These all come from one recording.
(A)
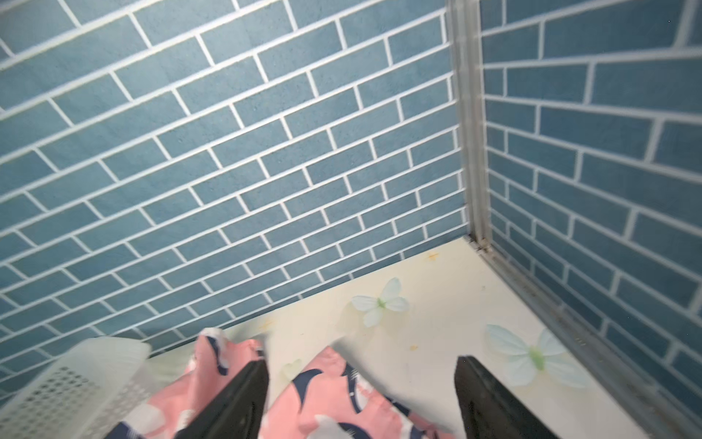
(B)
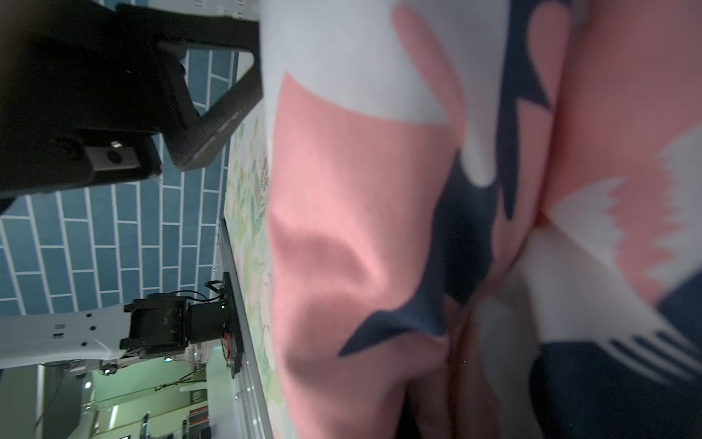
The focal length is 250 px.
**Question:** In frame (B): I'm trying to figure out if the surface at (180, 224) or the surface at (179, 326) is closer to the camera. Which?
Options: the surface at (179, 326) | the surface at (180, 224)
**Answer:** the surface at (179, 326)

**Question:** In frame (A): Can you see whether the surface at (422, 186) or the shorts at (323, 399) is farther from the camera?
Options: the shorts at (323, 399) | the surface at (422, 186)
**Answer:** the surface at (422, 186)

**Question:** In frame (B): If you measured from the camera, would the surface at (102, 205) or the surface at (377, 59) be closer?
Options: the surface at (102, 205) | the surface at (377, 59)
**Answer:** the surface at (377, 59)

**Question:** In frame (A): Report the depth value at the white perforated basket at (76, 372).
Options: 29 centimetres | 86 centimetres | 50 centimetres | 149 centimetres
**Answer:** 50 centimetres

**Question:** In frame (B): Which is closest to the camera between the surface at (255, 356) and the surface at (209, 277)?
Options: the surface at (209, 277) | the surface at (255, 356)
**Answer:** the surface at (255, 356)

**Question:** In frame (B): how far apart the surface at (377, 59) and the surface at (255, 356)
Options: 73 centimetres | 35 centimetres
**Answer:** 35 centimetres

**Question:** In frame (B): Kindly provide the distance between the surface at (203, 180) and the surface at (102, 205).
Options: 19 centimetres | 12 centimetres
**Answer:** 19 centimetres

